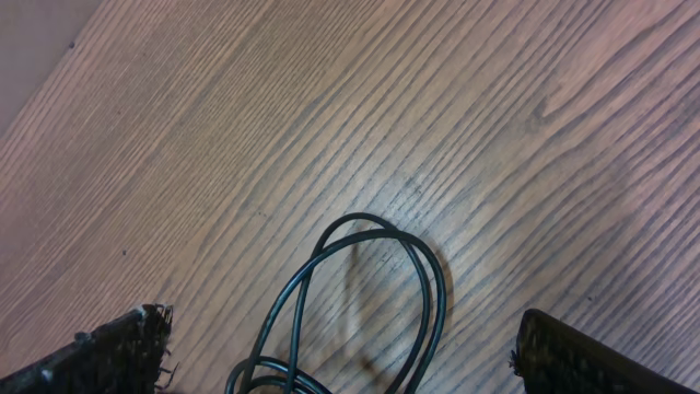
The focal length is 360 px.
Question: Quick one: the spot at pixel (322, 228) or the spot at pixel (442, 360), which is farther out from the camera?
Answer: spot at pixel (322, 228)

Question: Work out how far the spot at pixel (664, 234) is from the camera's viewpoint. Answer in m. Leave out the unit.
Answer: 0.176

Question: How much extra distance from the camera does the spot at pixel (361, 129) have compared with the spot at pixel (435, 268), in m? Leave out the unit.
Answer: 0.033

Question: Let me know the depth of the spot at pixel (601, 116). Answer in m. Leave out the unit.
Answer: 0.193

Question: How far away from the viewer does the spot at pixel (439, 274) sit, in m? Leave out the unit.
Answer: 0.201

